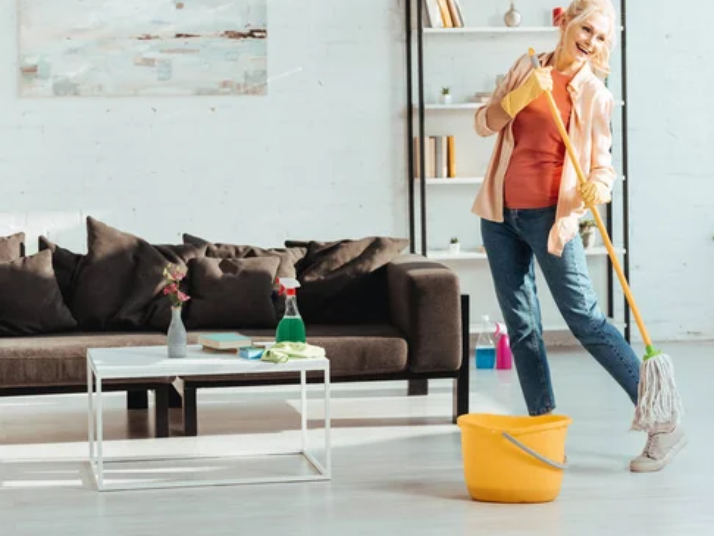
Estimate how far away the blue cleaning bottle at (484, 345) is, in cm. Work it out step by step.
Edges: (485, 315), (485, 369)
Physical size ≈ 26.5 cm
Size in the image = 369 − 315 = 54 px
Focal length ≈ 2050 px
Distance = focal length × physical size / size in the image = 2050 × 26.5 / 54 = 1006.0 cm
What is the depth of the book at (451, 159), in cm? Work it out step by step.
Edges: (450, 135), (451, 178)
Physical size ≈ 22.3 cm
Size in the image = √((451 − 450)² + (178 − 135)²) = 43 px
Distance = focal length × physical size / size in the image = 2050 × 22.3 / 43 = 1063.1 cm
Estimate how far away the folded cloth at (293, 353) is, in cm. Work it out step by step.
Edges: (260, 358), (325, 351)
Physical size ≈ 20.6 cm
Size in the image = √((325 − 260)² + (358 − 351)²) = 65 px
Distance = focal length × physical size / size in the image = 2050 × 20.6 / 65 = 649.7 cm
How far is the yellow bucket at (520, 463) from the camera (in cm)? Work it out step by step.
Edges: (457, 423), (571, 423)
Physical size ≈ 32.7 cm
Size in the image = 571 − 457 = 114 px
Distance = focal length × physical size / size in the image = 2050 × 32.7 / 114 = 588.0 cm
